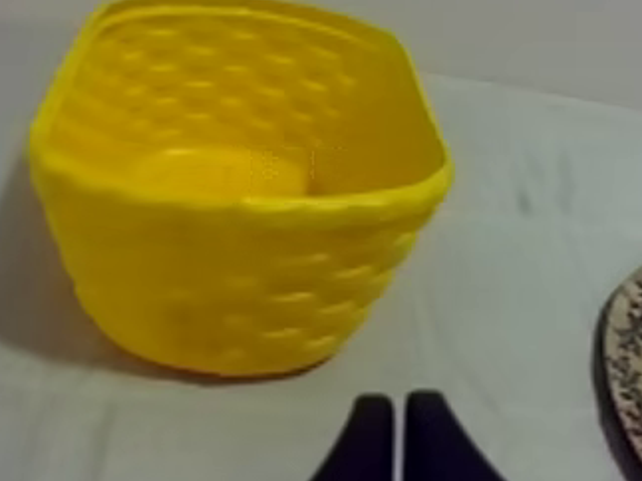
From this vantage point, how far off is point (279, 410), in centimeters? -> Point (279, 410) sits about 36.0 cm away.
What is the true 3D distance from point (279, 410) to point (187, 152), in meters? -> Roughly 0.222 m in a straight line.
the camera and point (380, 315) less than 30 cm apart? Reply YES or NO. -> NO
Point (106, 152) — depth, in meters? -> Around 0.463 m.
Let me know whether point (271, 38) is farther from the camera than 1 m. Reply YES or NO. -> NO
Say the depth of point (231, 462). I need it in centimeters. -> The camera is 33.2 cm from point (231, 462).
